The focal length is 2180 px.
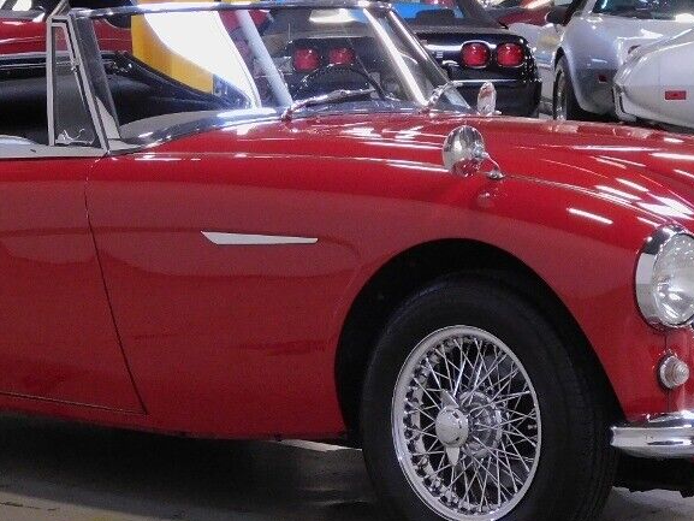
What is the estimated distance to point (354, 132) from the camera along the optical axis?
18.3ft

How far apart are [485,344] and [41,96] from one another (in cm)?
286

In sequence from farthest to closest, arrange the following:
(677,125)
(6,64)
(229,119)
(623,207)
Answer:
(677,125) > (6,64) > (229,119) > (623,207)

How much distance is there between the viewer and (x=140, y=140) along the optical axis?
19.0 feet

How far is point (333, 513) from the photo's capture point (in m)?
5.71

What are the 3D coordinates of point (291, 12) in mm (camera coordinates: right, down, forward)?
(-157, -704, 6198)

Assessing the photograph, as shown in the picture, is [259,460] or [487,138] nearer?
[487,138]

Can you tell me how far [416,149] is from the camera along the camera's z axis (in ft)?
17.3

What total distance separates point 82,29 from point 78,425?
5.07ft

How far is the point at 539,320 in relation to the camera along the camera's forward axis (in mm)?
4878

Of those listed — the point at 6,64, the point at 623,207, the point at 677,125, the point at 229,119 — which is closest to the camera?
the point at 623,207

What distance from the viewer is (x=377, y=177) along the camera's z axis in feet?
17.0

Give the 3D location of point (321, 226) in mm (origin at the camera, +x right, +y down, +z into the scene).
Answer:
(-60, -80, 5202)

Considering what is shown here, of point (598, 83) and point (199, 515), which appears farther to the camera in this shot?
point (598, 83)

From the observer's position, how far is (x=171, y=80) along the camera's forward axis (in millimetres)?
5940

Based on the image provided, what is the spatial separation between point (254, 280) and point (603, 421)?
38.9 inches

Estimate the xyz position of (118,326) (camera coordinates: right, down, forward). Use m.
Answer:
(-0.59, 0.17, 5.64)

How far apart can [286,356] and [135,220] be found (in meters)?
0.58

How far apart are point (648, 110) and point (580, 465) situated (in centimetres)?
1033

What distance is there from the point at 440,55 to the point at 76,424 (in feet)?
31.1

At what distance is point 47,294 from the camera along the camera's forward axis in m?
5.79

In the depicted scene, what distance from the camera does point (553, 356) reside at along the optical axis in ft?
15.9
